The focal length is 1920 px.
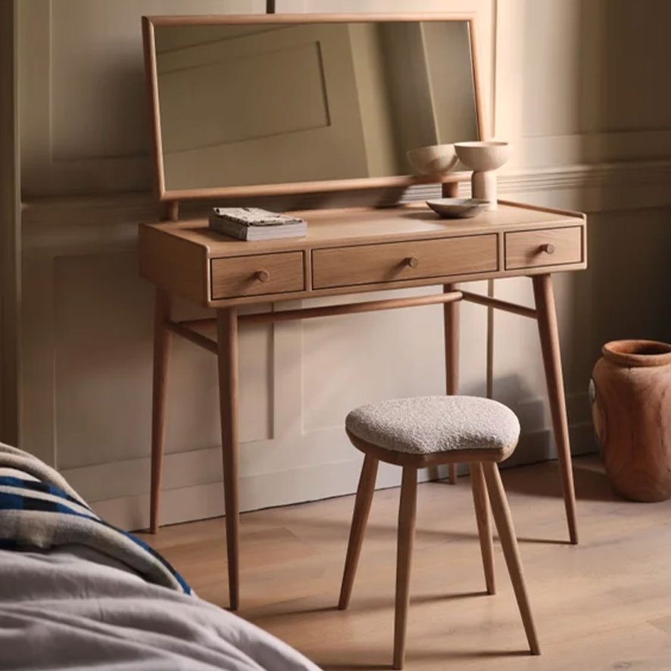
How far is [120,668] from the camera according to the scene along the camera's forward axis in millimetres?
2099

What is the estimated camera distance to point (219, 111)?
4.83 meters

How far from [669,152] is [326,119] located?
1.58 m

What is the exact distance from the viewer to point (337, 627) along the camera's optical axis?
4.35 m

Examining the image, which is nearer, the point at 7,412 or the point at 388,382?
the point at 7,412

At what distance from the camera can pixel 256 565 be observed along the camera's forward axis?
16.1 ft

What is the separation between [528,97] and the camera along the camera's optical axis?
18.9 feet

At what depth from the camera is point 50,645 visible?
2161 millimetres

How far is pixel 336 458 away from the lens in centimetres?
561

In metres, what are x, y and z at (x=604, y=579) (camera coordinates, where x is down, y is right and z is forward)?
(0.61, 0.67, 4.76)

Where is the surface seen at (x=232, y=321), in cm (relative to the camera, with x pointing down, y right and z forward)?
(-3, -24, 441)

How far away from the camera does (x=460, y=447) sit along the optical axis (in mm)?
3980

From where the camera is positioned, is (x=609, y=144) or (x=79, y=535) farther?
(x=609, y=144)

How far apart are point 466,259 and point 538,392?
1.43 meters

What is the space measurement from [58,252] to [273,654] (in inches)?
106

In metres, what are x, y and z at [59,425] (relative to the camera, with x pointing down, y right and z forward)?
(0.23, -0.72, 4.98)

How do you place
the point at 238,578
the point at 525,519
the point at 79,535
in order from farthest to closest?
the point at 525,519
the point at 238,578
the point at 79,535

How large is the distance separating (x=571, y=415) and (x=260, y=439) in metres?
1.25

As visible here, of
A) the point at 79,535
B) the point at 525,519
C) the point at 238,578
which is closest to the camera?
the point at 79,535

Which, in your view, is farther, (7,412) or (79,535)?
(7,412)

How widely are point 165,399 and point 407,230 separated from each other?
80 cm

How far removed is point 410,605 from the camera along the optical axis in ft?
14.8

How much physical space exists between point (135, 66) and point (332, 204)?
0.73 m
